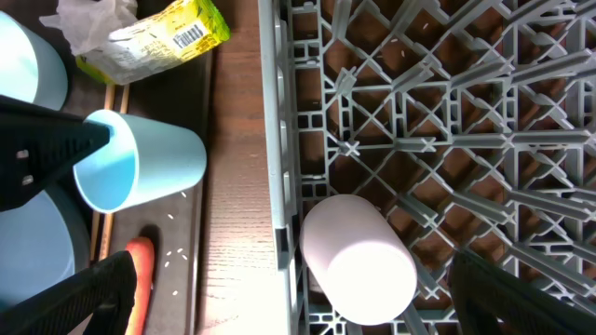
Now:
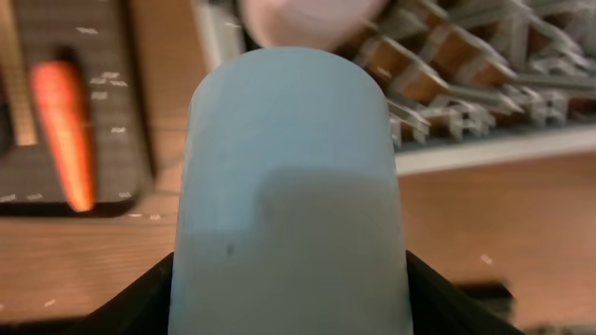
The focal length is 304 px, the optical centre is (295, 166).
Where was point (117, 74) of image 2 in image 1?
[182, 250]
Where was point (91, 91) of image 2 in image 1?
[160, 259]
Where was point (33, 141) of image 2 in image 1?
hidden
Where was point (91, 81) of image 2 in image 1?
[162, 252]
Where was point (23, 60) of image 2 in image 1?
[114, 230]
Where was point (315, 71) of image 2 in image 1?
moved
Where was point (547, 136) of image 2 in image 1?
out of view
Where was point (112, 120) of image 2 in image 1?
[170, 283]
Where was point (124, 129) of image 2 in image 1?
[179, 292]
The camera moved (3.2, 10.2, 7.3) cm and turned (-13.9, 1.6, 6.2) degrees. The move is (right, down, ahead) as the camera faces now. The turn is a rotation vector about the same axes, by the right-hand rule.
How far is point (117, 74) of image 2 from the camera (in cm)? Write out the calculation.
Match in image 1: (182, 250)
Lens distortion: small
With the camera's turn undone = (182, 250) rotated by (13.9, -1.6, -6.2) degrees = (183, 186)
Parallax in y = 186 − 74 = 112 px
Pixels from centre = 186 − 166 = 20 px
Depth = (focal length × move down − pixels from centre × move ahead) / parallax = (304 × 10.2 − 20 × 7.3) / 112 = (3100.8 − 146) / 112 = 2954.8 / 112 = 26.4 cm
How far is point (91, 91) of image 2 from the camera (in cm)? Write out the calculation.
Match in image 1: (160, 259)
Lens distortion: small
With the camera's turn undone = (160, 259) rotated by (13.9, -1.6, -6.2) degrees = (163, 197)
Parallax in y = 197 − 91 = 106 px
Pixels from centre = 197 − 166 = 31 px
Depth = (focal length × move down − pixels from centre × move ahead) / parallax = (304 × 10.2 − 31 × 7.3) / 106 = (3100.8 − 226.3) / 106 = 2874.5 / 106 = 27.1 cm
